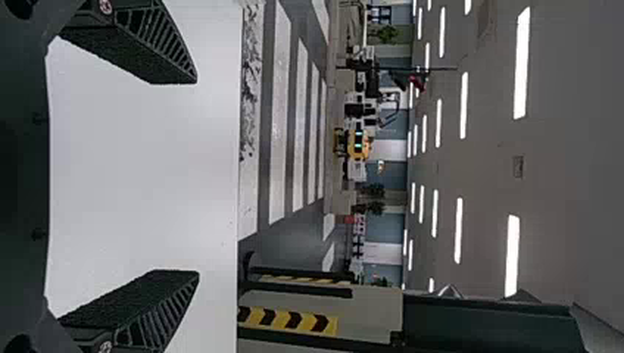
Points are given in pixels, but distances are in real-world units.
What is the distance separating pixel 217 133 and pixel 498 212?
4.56 meters

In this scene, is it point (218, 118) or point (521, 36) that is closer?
point (218, 118)

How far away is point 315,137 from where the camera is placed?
17.612 ft

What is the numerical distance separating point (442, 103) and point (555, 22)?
4.92m

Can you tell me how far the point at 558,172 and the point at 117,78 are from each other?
11.648 ft

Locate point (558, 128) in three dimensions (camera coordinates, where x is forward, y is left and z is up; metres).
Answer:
(2.944, -2.244, 0.433)

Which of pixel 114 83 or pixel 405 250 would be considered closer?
pixel 114 83

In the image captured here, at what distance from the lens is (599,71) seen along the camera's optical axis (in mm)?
2446

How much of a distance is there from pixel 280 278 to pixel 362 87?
6.97 metres

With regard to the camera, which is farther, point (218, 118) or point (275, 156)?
point (275, 156)

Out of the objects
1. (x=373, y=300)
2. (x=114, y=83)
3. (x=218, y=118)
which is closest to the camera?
(x=114, y=83)

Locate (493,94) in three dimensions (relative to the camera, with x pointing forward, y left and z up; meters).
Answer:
(4.603, -2.560, 1.166)

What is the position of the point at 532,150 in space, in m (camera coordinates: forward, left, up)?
(3.421, -2.319, 0.264)

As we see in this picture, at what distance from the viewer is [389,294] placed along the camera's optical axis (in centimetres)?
273.3

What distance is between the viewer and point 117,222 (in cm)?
33.0

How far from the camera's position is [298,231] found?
442.6 centimetres

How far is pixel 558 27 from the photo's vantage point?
3.02 m

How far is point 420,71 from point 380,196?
7.78 metres

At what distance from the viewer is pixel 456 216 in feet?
20.39

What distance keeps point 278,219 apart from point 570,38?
3.25 m

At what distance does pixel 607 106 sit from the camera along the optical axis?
92.43 inches

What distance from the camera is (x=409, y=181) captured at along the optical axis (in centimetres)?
1277.1

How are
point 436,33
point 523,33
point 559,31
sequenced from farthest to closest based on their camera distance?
point 436,33 > point 523,33 > point 559,31
